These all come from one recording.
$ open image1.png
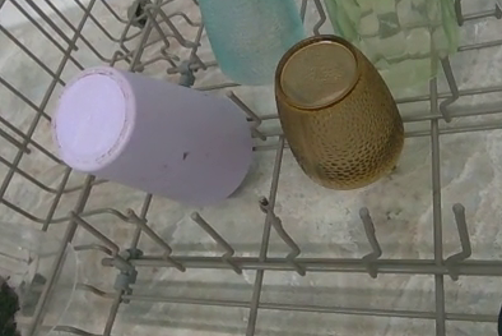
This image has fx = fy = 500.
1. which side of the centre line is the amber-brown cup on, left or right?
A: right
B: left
A: right
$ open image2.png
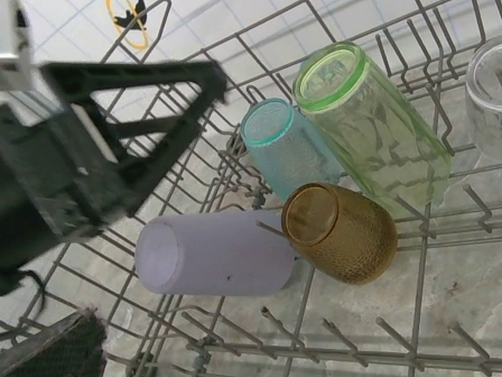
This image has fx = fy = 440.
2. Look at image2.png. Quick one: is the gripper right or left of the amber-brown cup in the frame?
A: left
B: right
A: left
